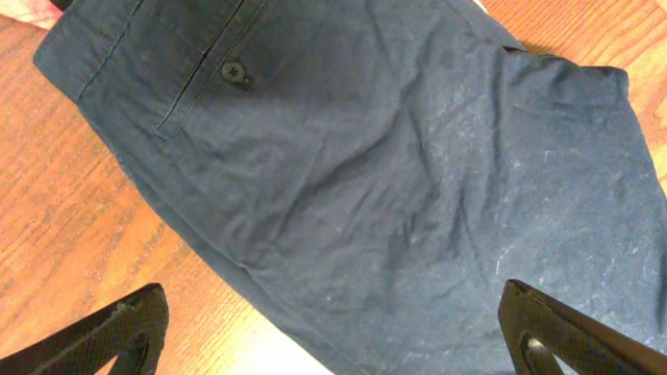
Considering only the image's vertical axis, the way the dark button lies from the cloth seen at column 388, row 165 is up.
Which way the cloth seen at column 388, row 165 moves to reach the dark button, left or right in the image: left.
